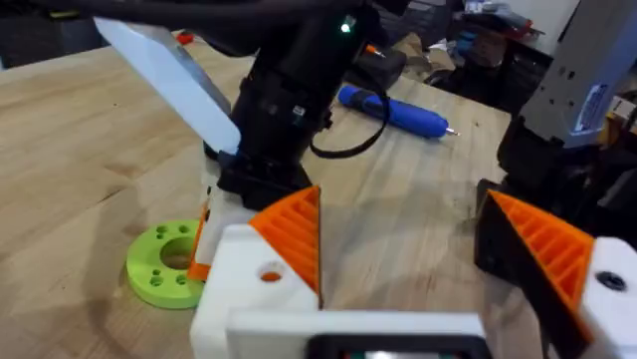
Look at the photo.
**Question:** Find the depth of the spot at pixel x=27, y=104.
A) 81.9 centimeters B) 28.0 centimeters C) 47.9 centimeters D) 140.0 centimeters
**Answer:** C)

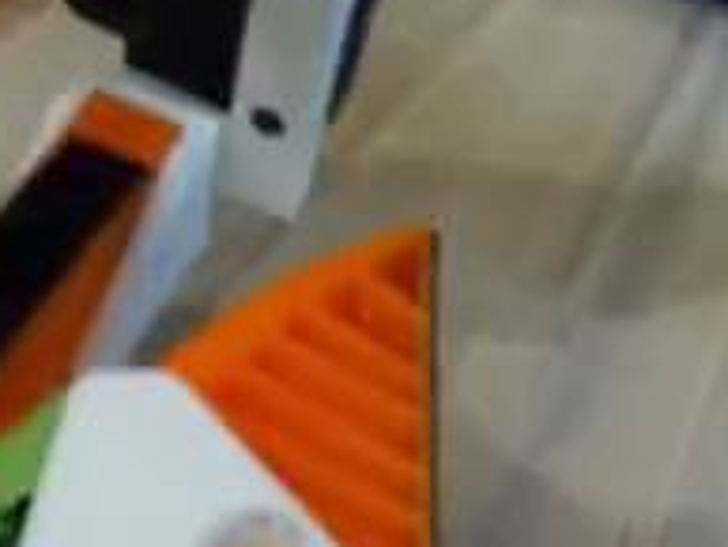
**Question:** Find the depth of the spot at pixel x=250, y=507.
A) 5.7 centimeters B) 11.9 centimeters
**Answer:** B)

